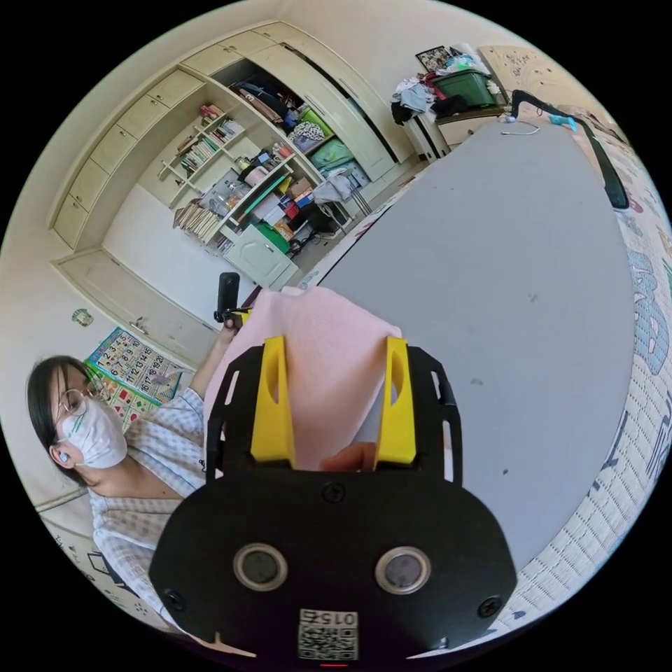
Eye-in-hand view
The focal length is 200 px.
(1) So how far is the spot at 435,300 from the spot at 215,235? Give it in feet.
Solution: Looks like 8.1 ft.
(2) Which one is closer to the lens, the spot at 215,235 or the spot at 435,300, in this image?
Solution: The spot at 435,300, it seems.
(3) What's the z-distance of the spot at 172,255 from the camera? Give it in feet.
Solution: Roughly 6.7 ft.
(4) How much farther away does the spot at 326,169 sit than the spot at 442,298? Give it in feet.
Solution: It's 5.1 ft farther away.
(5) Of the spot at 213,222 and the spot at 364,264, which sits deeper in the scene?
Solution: the spot at 213,222
